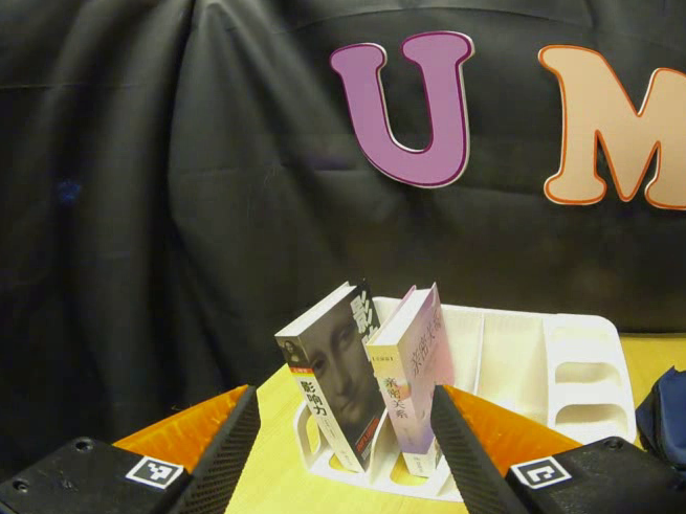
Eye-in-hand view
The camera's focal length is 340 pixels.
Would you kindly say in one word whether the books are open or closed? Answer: Closed
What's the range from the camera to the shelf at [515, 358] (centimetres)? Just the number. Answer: 39.7
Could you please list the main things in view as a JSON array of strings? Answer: ["book", "book", "book rack", "table", "letter U", "letter M", "cloth backdrop", "gripper fingers"]
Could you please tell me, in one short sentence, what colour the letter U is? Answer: The letter U is purple.
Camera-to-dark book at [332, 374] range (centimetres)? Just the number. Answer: 30.6
